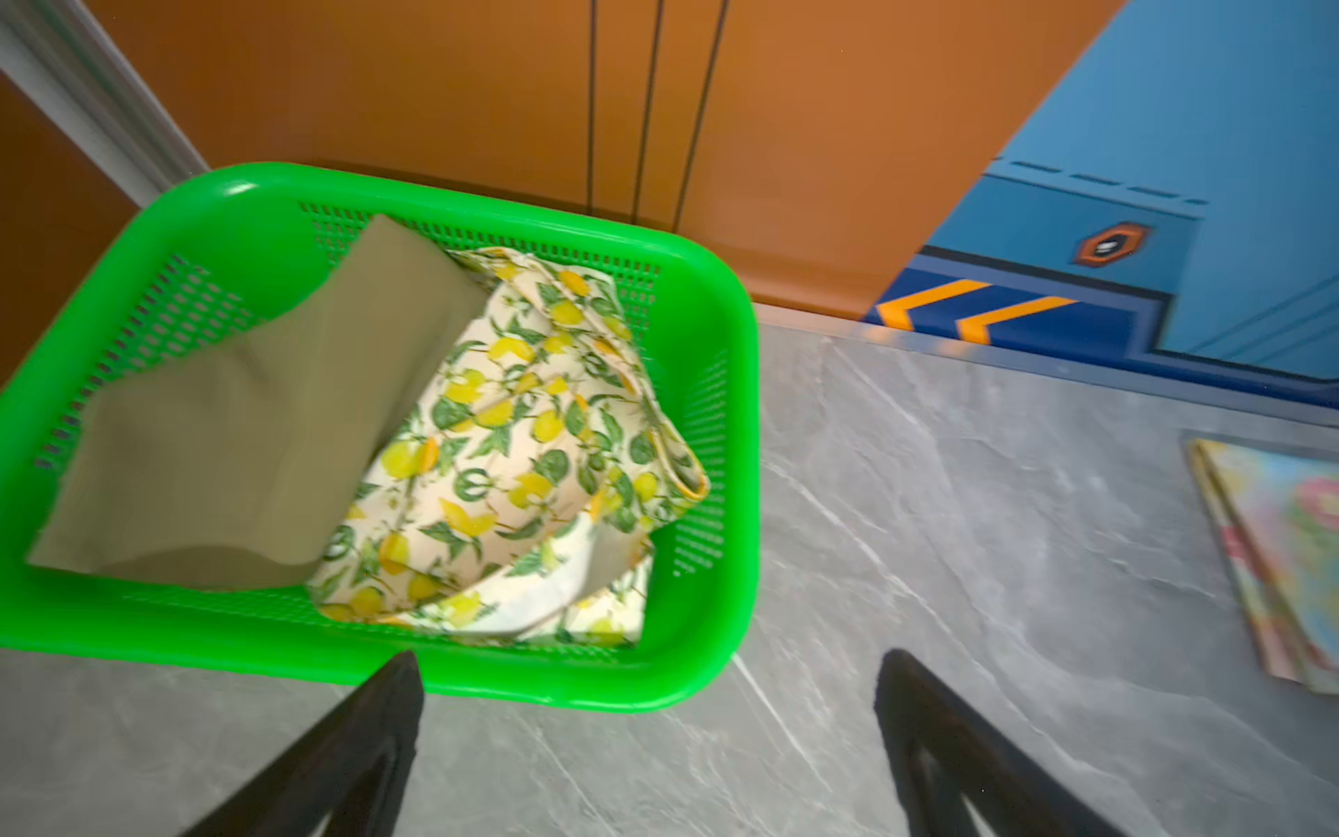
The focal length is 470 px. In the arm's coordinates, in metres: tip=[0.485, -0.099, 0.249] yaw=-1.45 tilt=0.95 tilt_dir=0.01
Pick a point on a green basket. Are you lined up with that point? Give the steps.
Green basket: at (234, 245)
Where the gripper would land if lowered vertically: (601, 676)
Gap right in the image ~ -0.249 m
Gap up in the image ~ 0.237 m
Image right, in the arm's axes = (cos(yaw), sin(yaw)) = (cos(-1.45), sin(-1.45)) = (0.121, -0.993)
Image up, in the arm's axes = (-sin(yaw), cos(yaw)) = (0.993, 0.121)
Move = gap right * image right + gap up * image up = -0.249 * (0.121, -0.993) + 0.237 * (0.993, 0.121) = (0.205, 0.276) m
New position = tip + move = (0.485, -0.099) + (0.205, 0.276) = (0.690, 0.177) m
Length of the move = sqrt(0.205**2 + 0.276**2) = 0.344 m
Lined up (within 0.02 m)? 0.344 >= 0.02, so no
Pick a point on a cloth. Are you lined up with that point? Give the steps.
Cloth: at (230, 443)
Where the gripper would land if lowered vertically: (601, 676)
Gap right in the image ~ -0.211 m
Gap up in the image ~ 0.111 m
Image right, in the arm's axes = (cos(yaw), sin(yaw)) = (cos(-1.45), sin(-1.45)) = (0.121, -0.993)
Image up, in the arm's axes = (-sin(yaw), cos(yaw)) = (0.993, 0.121)
Move = gap right * image right + gap up * image up = -0.211 * (0.121, -0.993) + 0.111 * (0.993, 0.121) = (0.085, 0.223) m
New position = tip + move = (0.485, -0.099) + (0.085, 0.223) = (0.570, 0.124) m
Length of the move = sqrt(0.085**2 + 0.223**2) = 0.239 m
Lined up (within 0.02 m)? 0.239 >= 0.02, so no
